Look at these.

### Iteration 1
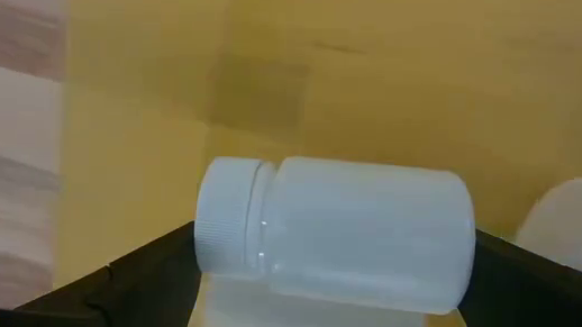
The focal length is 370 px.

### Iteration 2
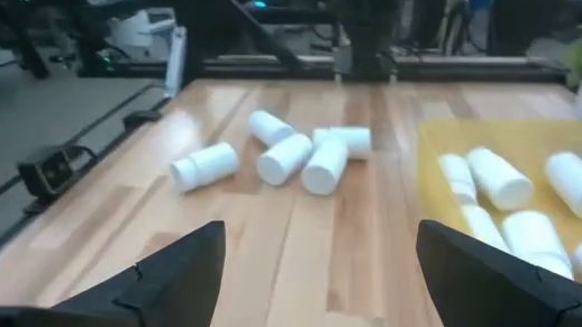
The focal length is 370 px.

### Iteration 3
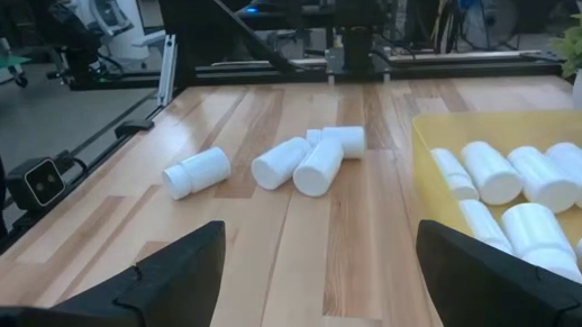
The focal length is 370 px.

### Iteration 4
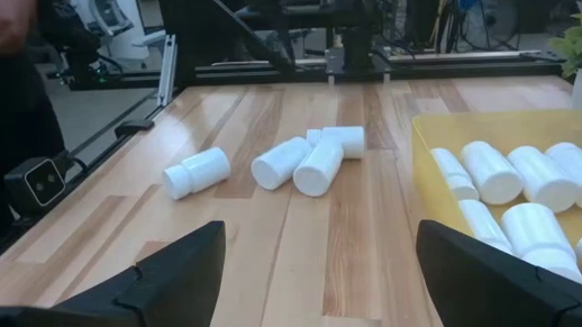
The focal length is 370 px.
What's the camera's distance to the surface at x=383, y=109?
Depth: 0.594 m.
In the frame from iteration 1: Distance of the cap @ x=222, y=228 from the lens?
It's about 0.091 m away.
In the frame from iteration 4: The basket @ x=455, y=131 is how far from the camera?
Looks like 0.400 m.
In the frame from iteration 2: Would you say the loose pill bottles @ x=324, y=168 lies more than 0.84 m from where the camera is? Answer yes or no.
no
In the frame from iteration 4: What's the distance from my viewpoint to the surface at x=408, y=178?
It's roughly 0.418 m from the lens.
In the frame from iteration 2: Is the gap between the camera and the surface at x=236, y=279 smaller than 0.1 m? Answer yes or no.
no
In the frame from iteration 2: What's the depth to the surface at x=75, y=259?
Roughly 0.333 m.
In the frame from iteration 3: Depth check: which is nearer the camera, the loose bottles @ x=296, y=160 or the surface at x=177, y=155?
The loose bottles @ x=296, y=160, it seems.
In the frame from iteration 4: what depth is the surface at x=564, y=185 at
Around 0.333 m.
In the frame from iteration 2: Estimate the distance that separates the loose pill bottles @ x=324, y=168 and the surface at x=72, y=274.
Close to 0.256 m.
